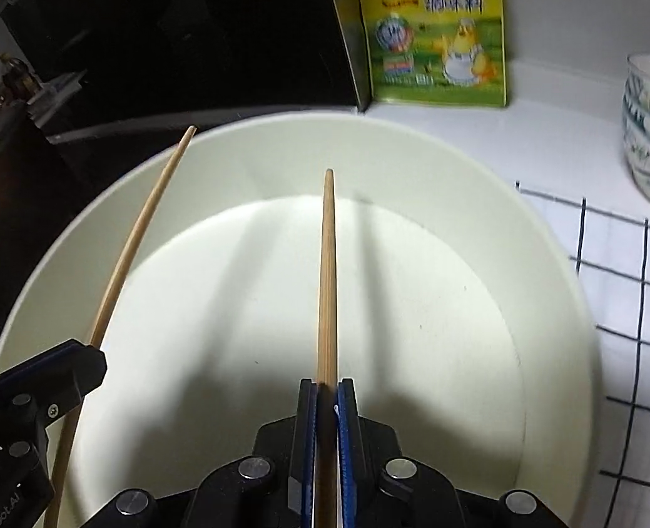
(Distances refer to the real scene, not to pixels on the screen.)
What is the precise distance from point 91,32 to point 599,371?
1.829 feet

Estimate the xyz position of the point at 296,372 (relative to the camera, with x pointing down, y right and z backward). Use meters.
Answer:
(0.051, -0.014, -0.177)

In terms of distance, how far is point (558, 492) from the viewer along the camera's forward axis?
85 mm

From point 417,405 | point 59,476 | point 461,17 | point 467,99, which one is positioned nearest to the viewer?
point 59,476

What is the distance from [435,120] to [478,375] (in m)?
0.239

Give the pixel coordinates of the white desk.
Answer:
(560, 90)

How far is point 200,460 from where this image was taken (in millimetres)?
159

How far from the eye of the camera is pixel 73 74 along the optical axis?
43.1cm

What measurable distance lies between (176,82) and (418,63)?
263 millimetres

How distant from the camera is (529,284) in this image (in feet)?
0.455

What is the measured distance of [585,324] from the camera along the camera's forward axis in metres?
0.102

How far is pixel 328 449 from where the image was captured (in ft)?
0.342

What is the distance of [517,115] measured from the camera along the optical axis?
298mm

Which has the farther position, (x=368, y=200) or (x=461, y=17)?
(x=461, y=17)

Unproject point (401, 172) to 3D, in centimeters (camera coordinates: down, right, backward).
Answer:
(-4.9, 4.0, -19.6)

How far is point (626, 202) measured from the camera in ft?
0.716

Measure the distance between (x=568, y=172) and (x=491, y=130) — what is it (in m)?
0.076

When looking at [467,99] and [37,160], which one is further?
[467,99]
